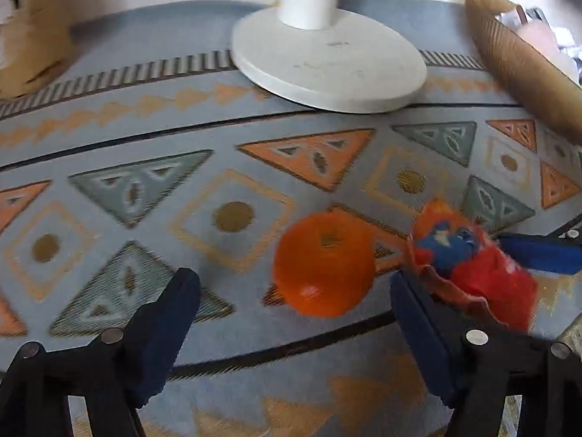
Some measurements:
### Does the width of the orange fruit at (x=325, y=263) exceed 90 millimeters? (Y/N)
N

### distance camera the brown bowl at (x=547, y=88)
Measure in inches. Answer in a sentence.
The brown bowl at (x=547, y=88) is at a depth of 7 inches.

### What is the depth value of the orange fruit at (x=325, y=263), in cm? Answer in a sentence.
From the lens, the orange fruit at (x=325, y=263) is about 10 centimeters away.

